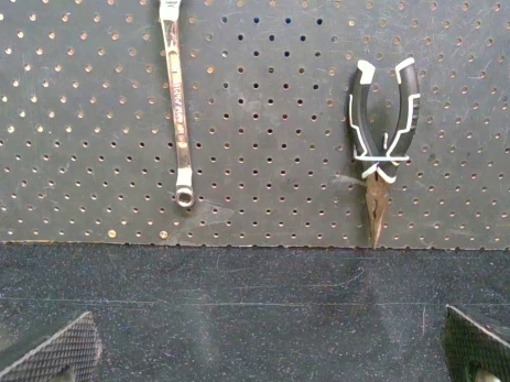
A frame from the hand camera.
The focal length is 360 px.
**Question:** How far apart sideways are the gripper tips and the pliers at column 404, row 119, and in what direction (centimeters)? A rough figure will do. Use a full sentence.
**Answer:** The TCP must translate sideways to align with the pliers at column 404, row 119, by 10 centimeters right.

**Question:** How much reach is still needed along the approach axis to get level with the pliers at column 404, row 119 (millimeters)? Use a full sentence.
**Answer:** Ignoring sideways offset, the pliers at column 404, row 119 is ahead of the fingertips along the approach axis by 215 millimeters.

